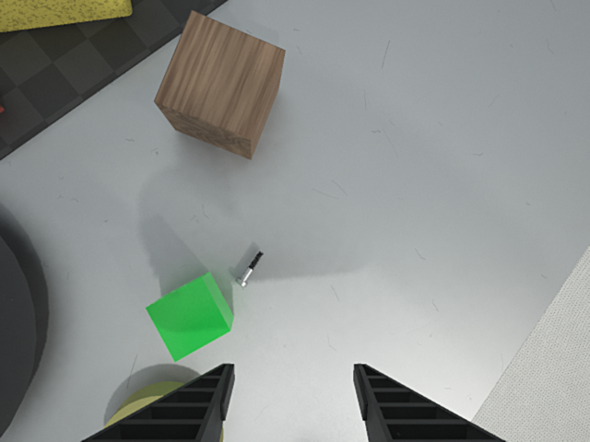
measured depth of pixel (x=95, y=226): 208 millimeters.
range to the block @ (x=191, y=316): 182 millimeters.
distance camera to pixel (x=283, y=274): 220 millimeters.
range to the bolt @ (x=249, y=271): 212 millimeters.
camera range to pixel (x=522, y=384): 1240 millimeters.
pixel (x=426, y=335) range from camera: 229 millimeters.
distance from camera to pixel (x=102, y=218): 209 millimeters.
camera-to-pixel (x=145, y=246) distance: 211 millimeters.
